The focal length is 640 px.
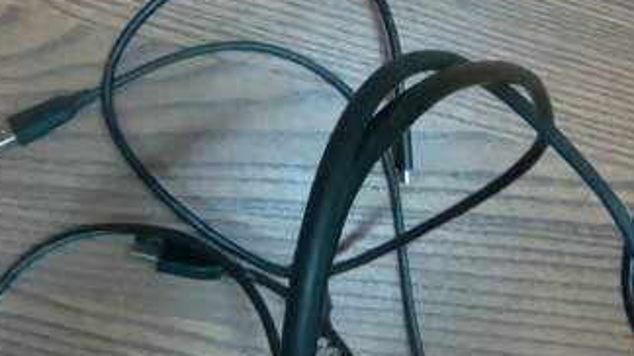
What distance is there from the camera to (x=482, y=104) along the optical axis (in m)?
0.32

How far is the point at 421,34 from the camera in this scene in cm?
31.1

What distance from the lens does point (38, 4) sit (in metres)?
0.28

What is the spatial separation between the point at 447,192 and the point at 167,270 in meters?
0.14

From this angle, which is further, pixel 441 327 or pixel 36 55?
pixel 441 327

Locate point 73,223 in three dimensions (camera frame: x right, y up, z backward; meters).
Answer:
(-0.108, -0.020, -0.280)

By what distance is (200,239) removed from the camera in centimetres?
29.0

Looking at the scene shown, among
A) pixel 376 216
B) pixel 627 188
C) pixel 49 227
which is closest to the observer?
pixel 49 227

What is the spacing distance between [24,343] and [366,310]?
0.507 feet

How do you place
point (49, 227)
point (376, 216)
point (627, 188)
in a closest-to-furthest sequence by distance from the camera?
point (49, 227)
point (376, 216)
point (627, 188)

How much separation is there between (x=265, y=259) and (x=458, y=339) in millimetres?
103

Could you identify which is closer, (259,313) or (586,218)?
(259,313)

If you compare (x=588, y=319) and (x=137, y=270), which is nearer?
(x=137, y=270)

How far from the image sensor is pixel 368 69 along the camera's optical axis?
305 millimetres

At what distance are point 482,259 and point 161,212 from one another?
6.13 inches

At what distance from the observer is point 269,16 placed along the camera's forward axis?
0.976 feet

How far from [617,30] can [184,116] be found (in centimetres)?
22.4

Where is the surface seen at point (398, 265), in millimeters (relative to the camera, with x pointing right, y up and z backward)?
(39, -42, -306)

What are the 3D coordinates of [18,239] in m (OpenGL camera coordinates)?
(-0.131, -0.027, -0.275)

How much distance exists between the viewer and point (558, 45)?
12.74 inches

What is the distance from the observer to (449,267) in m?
0.31

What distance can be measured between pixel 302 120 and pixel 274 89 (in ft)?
0.06

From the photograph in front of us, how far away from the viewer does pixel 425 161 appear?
12.19 inches
